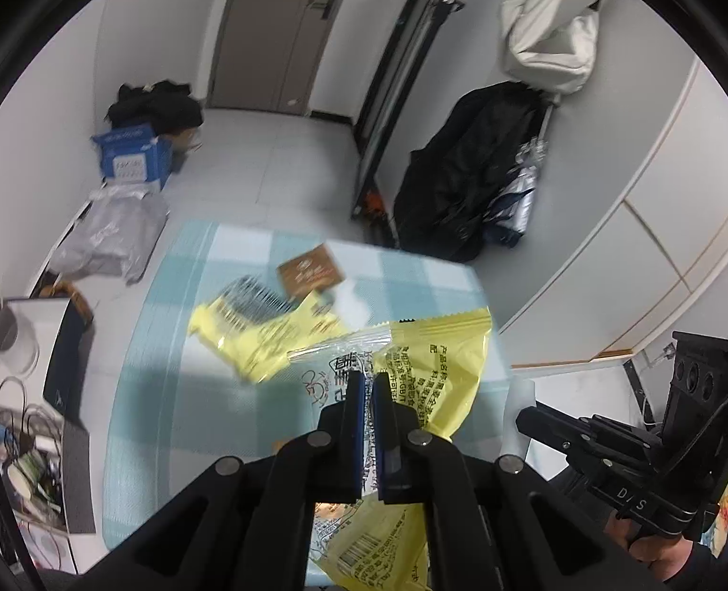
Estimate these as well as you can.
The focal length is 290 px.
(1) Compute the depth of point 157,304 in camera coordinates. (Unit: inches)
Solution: Approx. 9.8 in.
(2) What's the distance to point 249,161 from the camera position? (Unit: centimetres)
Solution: Approx. 131.0 cm.
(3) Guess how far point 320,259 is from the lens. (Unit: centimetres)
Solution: Approx. 33.0 cm.
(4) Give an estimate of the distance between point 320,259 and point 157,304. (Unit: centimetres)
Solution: Approx. 18.9 cm.
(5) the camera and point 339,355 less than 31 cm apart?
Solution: Yep.
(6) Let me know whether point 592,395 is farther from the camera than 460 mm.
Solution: Yep.
